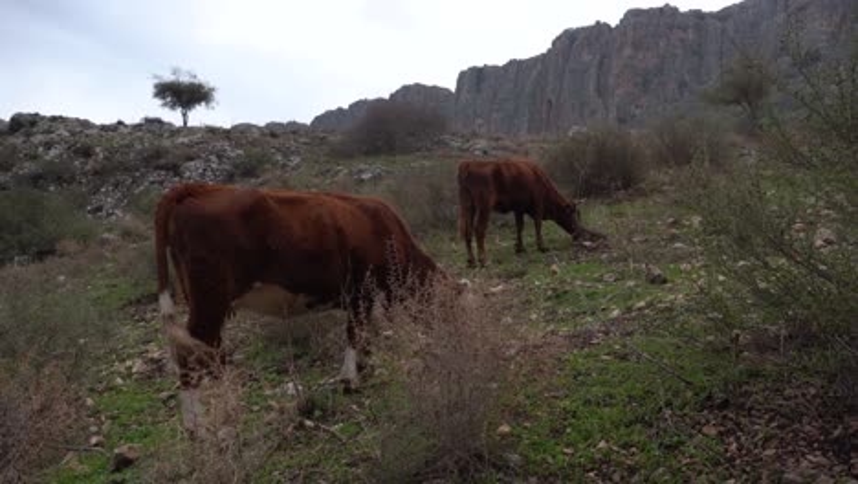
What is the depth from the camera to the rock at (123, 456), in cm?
482.8
